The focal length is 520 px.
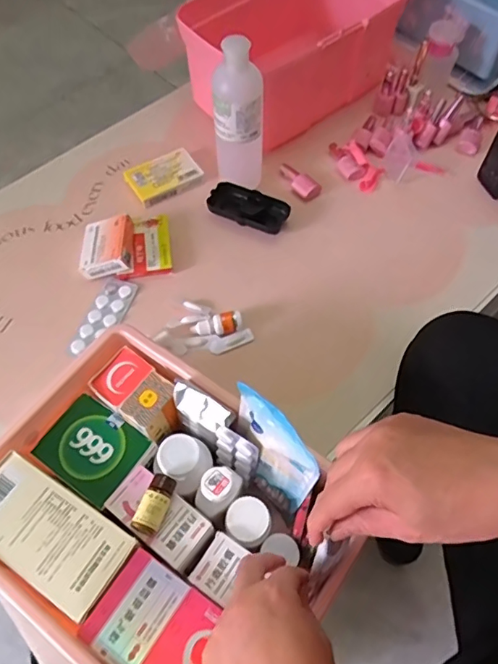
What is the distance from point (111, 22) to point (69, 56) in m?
0.176

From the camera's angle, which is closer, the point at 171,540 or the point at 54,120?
the point at 171,540

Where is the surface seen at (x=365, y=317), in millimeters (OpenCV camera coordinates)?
(145, -18, 652)

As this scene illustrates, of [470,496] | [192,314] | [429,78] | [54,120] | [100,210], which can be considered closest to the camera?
[470,496]

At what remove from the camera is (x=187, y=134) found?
819 millimetres

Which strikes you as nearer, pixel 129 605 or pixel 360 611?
pixel 129 605

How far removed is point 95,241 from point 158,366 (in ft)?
0.811

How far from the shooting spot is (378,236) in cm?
70.6

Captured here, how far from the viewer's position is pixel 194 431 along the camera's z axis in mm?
506

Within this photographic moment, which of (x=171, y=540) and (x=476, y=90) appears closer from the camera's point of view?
(x=171, y=540)

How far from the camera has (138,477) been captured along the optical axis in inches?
18.26

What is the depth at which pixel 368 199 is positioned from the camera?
732 millimetres

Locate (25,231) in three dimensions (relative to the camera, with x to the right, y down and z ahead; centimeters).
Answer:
(-31.1, -14.1, 72.7)

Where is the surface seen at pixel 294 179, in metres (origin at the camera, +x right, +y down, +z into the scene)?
(0.066, -0.220, 0.754)

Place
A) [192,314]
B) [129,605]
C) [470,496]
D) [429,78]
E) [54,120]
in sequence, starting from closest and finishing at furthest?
[470,496] → [129,605] → [192,314] → [429,78] → [54,120]

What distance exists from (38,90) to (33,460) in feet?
4.436

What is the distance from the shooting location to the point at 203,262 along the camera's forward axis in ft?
2.241

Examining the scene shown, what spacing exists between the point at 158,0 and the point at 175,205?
131.7cm

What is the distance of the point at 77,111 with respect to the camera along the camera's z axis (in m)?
1.430

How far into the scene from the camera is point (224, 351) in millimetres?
630

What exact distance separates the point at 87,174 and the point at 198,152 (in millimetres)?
173

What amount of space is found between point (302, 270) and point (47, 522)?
0.422m

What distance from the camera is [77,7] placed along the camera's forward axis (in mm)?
1618
